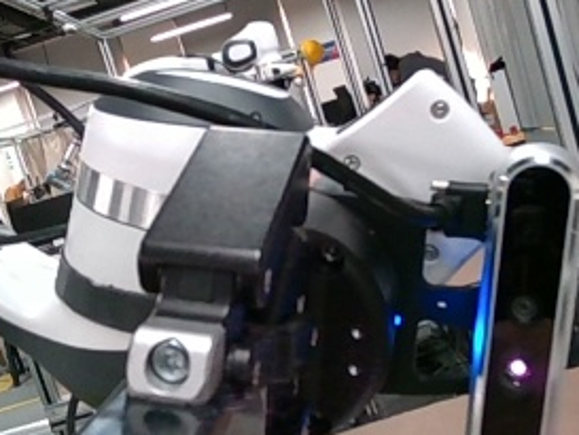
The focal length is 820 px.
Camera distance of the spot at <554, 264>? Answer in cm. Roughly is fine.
21 centimetres
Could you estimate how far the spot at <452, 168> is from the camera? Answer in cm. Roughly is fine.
25 centimetres
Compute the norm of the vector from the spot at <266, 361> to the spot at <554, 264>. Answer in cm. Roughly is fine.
8 centimetres
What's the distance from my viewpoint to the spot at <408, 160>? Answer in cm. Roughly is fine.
25 centimetres
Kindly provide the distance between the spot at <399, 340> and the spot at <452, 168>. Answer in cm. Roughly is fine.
5 centimetres
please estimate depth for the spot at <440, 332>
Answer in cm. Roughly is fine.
26 centimetres
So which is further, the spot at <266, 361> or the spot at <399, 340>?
The spot at <399, 340>
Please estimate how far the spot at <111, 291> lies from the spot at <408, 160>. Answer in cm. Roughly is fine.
11 centimetres
